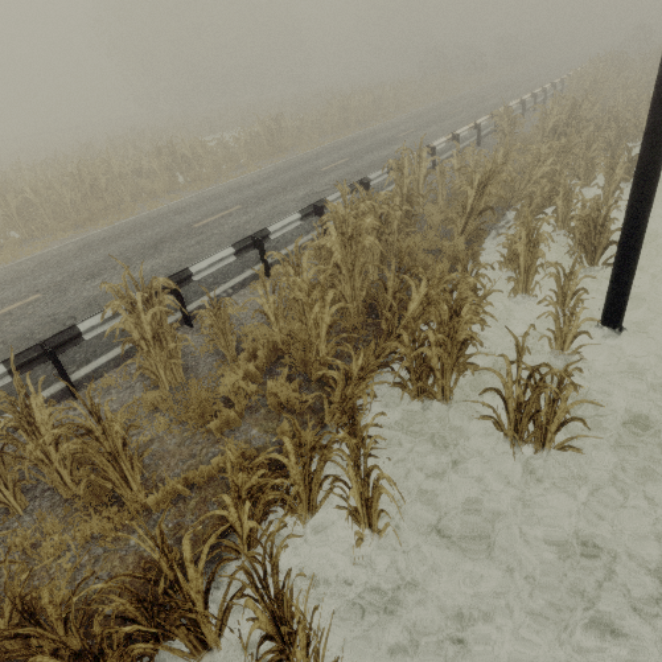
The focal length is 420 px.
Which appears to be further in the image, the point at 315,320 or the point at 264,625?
the point at 315,320

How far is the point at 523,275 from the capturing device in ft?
23.7

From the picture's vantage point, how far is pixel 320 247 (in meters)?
7.38

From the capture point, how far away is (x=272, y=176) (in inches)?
617

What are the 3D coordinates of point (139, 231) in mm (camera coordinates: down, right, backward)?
(-2906, -5495, -12091)

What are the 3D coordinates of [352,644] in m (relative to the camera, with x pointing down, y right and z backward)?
(2.66, 0.19, -3.89)

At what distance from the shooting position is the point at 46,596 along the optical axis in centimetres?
293

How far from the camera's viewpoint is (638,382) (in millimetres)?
5853

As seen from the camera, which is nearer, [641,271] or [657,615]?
[657,615]

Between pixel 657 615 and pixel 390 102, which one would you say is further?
pixel 390 102

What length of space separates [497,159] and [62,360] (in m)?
9.71

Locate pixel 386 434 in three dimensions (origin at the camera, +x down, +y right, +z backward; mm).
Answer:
(1321, 738, -5677)

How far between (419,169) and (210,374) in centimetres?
723

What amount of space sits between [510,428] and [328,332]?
2.50 meters

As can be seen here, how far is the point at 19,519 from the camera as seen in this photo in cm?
482

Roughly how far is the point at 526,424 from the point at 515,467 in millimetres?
636

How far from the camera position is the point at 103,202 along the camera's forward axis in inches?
609

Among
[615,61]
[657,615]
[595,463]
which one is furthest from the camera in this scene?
[615,61]

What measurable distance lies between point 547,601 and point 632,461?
2019mm

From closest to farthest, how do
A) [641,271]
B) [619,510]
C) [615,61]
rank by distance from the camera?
[619,510], [641,271], [615,61]
